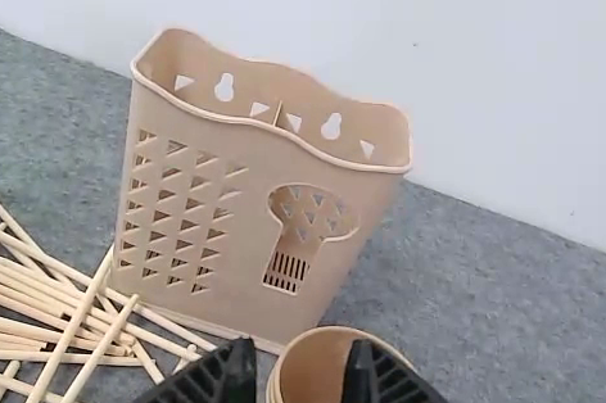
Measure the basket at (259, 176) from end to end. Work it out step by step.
True span ≈ 17.2 cm
Edge pixels: (190, 324), (288, 68)
Apparent span = √((288 - 190)² + (324 - 68)²) = 274 px
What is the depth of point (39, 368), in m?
0.323
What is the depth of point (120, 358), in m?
0.340
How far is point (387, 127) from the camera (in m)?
0.341
